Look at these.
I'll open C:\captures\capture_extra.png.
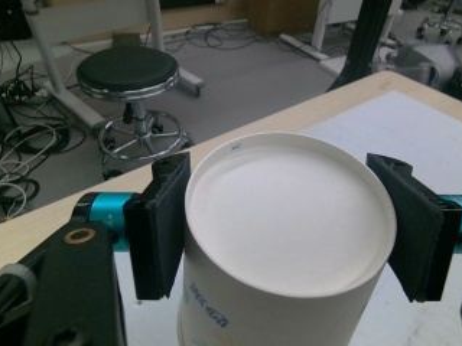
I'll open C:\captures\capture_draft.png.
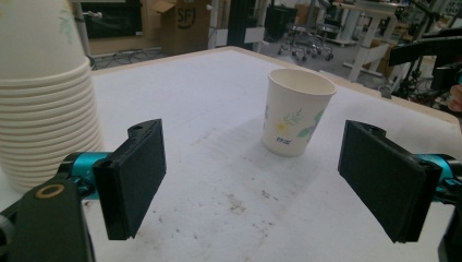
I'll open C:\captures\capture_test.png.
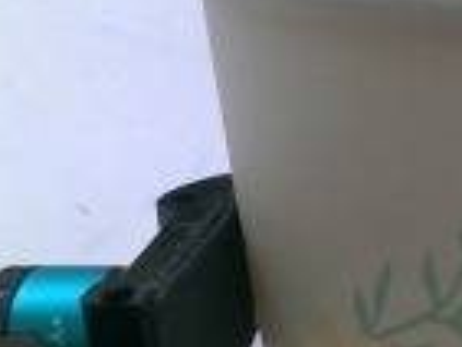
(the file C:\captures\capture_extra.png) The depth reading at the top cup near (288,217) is 3 in.
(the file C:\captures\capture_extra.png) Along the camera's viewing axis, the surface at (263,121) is 19 in out.
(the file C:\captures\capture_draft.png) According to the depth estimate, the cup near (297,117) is 9 in from the camera.
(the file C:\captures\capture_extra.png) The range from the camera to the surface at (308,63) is 83 in.
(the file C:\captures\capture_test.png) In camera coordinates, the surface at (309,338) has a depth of 3 in.
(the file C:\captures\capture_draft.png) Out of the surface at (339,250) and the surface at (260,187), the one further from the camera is the surface at (260,187).
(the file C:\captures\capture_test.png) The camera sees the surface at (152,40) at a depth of 11 in.
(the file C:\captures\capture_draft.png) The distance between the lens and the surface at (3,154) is 6 in.
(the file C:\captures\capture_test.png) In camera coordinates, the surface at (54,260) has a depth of 8 in.
